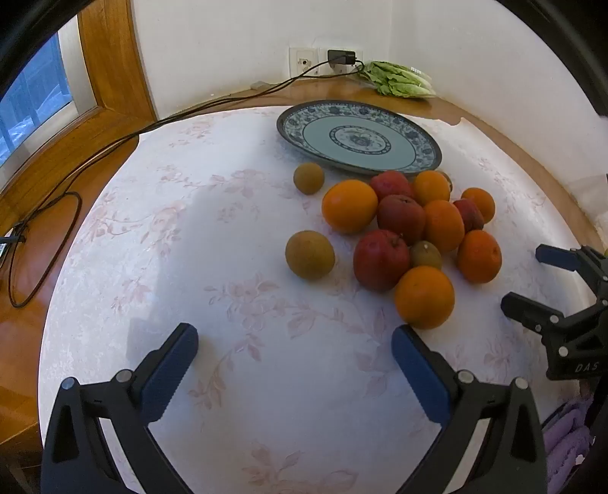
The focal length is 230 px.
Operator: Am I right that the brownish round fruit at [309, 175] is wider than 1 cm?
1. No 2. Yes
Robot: 2. Yes
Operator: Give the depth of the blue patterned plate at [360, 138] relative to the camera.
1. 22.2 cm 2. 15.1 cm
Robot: 1. 22.2 cm
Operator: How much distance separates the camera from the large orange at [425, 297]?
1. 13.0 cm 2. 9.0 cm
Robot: 2. 9.0 cm
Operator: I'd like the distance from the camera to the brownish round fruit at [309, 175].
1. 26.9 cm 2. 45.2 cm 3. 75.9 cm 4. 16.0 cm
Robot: 4. 16.0 cm
